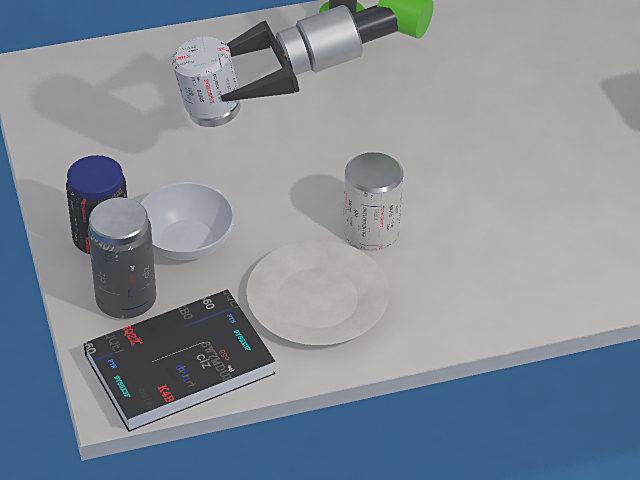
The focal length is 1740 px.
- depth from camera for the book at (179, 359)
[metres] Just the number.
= 2.08
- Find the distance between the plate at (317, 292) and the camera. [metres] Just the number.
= 2.18
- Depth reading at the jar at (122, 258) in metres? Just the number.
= 2.07
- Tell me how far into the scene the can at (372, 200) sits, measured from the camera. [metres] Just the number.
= 2.17
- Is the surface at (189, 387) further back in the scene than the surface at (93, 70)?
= nope
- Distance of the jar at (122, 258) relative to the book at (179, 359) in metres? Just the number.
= 0.14
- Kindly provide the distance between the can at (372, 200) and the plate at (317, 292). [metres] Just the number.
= 0.13
